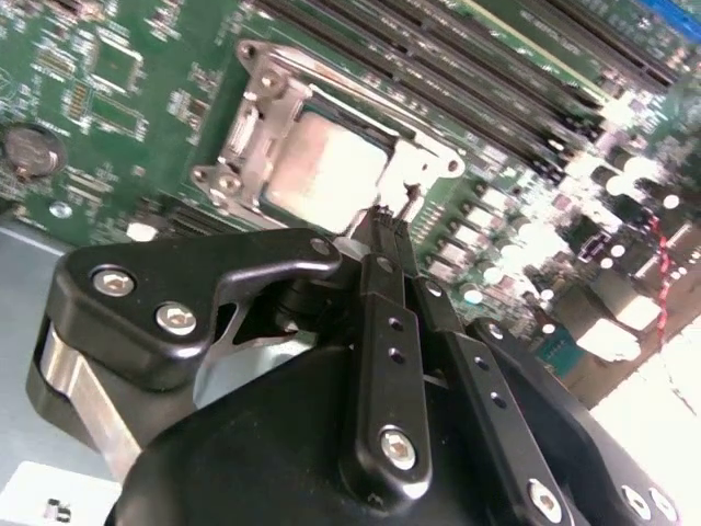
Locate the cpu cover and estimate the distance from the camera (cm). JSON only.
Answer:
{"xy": [253, 129], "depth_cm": 17.4}

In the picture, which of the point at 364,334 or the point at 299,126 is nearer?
the point at 364,334

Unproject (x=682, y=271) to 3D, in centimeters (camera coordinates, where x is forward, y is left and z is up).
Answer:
(19.4, -15.1, -0.5)

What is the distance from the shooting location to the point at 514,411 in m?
0.084

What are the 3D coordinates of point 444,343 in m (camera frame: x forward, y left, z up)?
(0.101, -0.022, -0.019)

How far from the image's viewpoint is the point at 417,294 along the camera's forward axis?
0.123 meters

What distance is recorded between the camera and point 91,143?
18.3 centimetres

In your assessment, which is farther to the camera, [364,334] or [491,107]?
[491,107]

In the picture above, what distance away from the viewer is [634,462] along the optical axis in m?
0.090

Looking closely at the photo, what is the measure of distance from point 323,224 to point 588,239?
0.118 m

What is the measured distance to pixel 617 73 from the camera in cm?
16.9

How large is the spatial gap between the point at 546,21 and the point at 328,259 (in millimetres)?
125

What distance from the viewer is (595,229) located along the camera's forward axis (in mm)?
191

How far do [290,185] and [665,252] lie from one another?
0.512ft

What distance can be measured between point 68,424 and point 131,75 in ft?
0.465

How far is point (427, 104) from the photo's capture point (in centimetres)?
17.3

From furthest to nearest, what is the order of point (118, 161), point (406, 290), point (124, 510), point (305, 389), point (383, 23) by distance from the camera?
1. point (118, 161)
2. point (383, 23)
3. point (406, 290)
4. point (305, 389)
5. point (124, 510)

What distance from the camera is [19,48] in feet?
0.544
